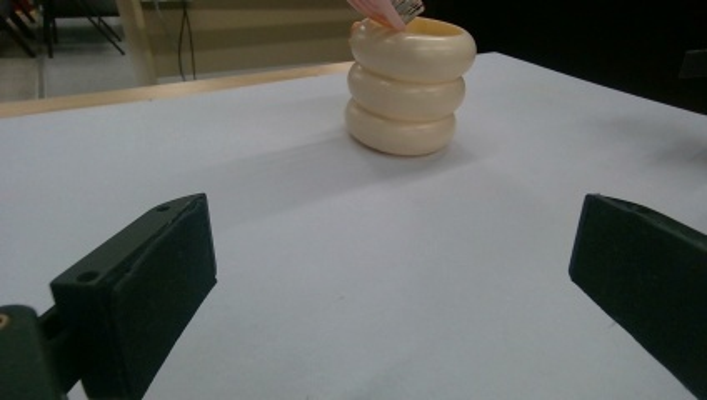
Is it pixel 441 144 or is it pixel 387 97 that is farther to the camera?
pixel 441 144

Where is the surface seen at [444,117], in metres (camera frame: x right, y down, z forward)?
(0.077, -0.070, 0.305)

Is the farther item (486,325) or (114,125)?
(114,125)

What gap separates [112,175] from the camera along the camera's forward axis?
10.49 inches

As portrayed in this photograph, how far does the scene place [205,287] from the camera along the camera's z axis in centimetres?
8.5

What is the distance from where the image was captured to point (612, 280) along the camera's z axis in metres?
0.08

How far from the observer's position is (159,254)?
0.07 metres

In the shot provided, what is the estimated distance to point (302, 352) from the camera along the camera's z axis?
16.6 centimetres

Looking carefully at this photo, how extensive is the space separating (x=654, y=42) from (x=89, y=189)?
110.3 cm

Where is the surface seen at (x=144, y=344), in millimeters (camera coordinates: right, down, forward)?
(-37, 26, 64)

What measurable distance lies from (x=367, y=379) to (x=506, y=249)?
130 mm

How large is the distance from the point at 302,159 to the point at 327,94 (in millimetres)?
155

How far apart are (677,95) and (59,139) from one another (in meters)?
1.11

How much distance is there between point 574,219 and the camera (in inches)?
10.53

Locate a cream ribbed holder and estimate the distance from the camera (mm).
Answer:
(409,85), 282 mm

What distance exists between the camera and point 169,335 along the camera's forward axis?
7.1cm

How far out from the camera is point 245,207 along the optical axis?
24.9 cm

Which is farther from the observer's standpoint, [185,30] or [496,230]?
[185,30]
